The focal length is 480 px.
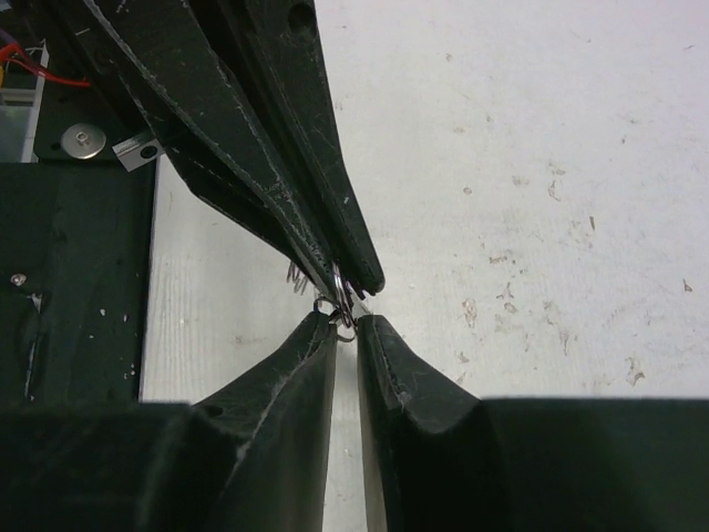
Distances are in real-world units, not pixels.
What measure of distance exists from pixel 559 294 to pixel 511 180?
10.2 cm

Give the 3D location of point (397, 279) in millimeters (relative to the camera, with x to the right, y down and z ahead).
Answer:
(31, 10, 355)

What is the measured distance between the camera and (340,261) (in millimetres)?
147

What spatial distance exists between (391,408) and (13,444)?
54mm

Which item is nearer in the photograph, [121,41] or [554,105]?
[121,41]

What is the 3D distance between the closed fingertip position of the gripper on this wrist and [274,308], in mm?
191

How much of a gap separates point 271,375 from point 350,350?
0.242 meters

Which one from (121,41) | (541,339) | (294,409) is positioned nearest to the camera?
(294,409)

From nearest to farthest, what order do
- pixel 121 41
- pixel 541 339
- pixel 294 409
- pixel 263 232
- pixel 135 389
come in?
pixel 294 409
pixel 121 41
pixel 263 232
pixel 135 389
pixel 541 339

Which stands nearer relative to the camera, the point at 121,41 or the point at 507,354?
the point at 121,41

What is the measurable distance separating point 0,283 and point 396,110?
0.317 metres

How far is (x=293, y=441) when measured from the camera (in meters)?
0.071

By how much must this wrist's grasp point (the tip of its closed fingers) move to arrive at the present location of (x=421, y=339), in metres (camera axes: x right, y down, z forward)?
(0.051, 0.034, 0.193)

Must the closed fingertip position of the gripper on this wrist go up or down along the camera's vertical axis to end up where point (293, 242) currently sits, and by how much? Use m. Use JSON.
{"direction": "up", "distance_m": 0.025}

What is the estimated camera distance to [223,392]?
86mm

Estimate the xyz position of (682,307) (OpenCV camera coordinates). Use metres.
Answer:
(0.265, 0.034, 0.385)

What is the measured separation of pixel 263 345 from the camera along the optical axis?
324 mm

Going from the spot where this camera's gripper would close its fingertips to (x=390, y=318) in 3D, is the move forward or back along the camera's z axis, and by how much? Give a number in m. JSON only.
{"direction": "forward", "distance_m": 0.195}

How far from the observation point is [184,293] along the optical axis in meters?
0.328

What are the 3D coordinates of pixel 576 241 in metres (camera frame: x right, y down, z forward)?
(0.181, -0.020, 0.391)

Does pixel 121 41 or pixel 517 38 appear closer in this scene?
pixel 121 41

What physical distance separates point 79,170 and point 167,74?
0.278 m

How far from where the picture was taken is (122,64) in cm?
12.7

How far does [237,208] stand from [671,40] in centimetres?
53.6

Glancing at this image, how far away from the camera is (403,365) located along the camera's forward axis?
98 mm

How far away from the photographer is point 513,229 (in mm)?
385

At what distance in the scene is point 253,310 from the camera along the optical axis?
0.331 metres
